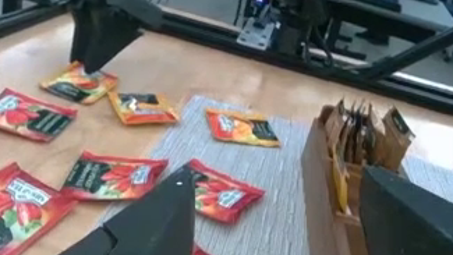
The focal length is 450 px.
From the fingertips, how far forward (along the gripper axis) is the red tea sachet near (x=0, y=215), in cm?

That'd be 15.0 cm.

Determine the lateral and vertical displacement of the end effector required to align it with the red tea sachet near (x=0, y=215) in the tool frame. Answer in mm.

You'd move 160 mm left and 112 mm down.

